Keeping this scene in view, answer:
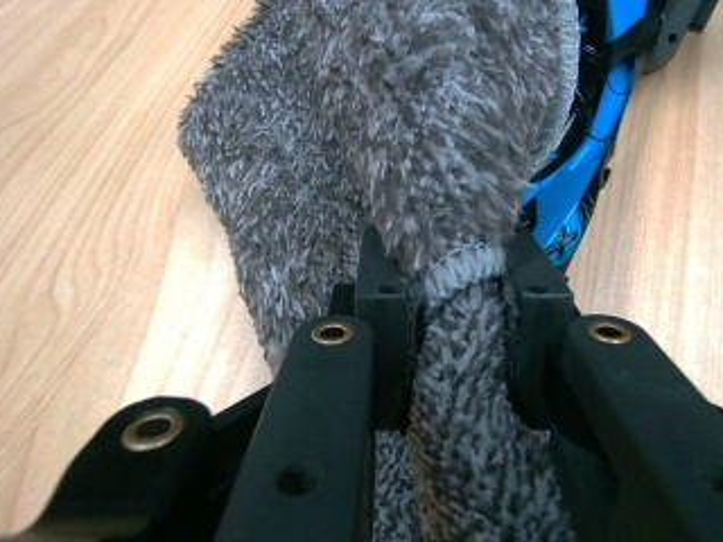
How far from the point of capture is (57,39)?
249mm

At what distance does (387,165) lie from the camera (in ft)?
0.318

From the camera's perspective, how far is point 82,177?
20.3 cm

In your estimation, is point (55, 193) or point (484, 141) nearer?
point (484, 141)

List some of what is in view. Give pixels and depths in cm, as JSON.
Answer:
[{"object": "blue car", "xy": [579, 170], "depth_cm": 13.1}, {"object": "cloth", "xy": [405, 145], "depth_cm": 9.6}]

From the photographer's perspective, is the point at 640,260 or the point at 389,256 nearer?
the point at 389,256

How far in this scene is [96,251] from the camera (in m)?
0.184

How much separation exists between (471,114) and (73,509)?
0.281ft

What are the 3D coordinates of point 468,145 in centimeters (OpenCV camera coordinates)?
(2.1, -2.4, 9.3)

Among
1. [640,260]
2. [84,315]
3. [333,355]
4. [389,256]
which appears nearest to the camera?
[333,355]

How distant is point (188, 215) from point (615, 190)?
0.155 m

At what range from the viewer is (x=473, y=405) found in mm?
80

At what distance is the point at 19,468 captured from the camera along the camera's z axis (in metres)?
0.150

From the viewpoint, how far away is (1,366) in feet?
0.548

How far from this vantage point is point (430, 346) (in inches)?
3.33

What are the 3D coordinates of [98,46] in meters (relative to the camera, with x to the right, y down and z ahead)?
(-0.123, -0.106, 0.243)

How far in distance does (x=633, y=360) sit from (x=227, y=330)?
12.6 centimetres

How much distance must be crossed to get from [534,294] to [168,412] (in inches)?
2.22
